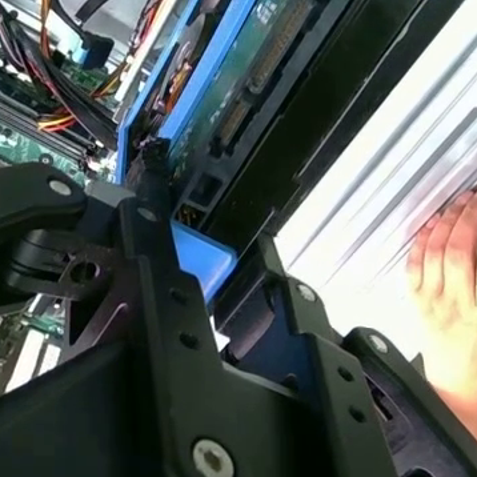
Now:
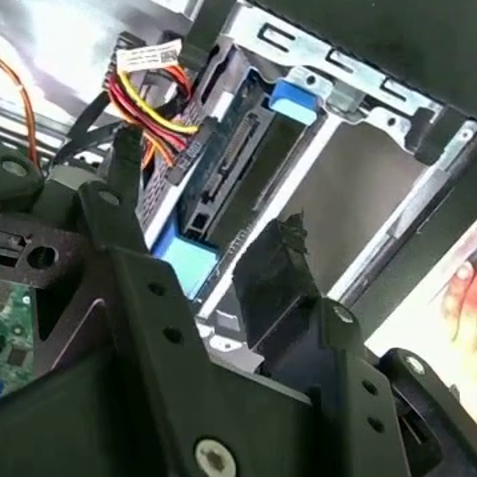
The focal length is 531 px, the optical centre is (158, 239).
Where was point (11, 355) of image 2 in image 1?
hidden
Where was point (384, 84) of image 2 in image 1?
out of view
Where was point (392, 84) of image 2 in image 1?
out of view
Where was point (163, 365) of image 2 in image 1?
on the gripper
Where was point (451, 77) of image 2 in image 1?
out of view
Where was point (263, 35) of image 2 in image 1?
out of view
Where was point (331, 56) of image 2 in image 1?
out of view
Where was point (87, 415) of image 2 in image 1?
on the gripper
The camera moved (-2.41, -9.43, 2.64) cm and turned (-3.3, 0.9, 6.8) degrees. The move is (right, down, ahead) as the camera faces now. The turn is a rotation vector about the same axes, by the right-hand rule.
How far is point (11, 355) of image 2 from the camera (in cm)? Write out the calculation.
In image 1: hidden, so can't triangulate
Estimated depth ≈ 44.4 cm
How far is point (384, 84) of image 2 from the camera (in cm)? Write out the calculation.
In image 1: out of view, so can't triangulate
Estimated depth ≈ 17.4 cm
